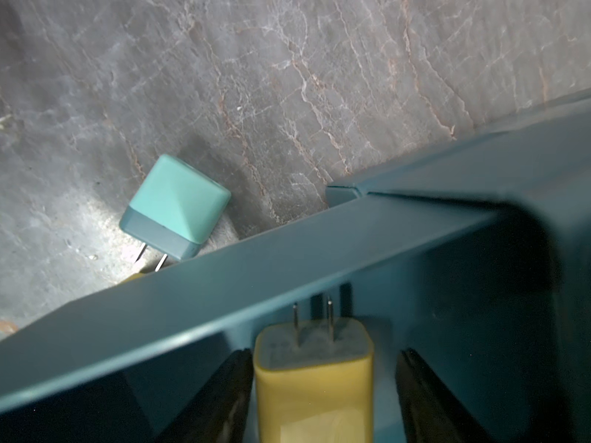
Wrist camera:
Lining the jaws up with the teal plug at x=177, y=205 requires a translation of 82 mm left and 34 mm up.
The axial distance from the jaws to the teal plug at x=177, y=205 is 63 mm.
For the fingers to line up with the yellow plug at x=313, y=362, the hand should shift 4 mm left.
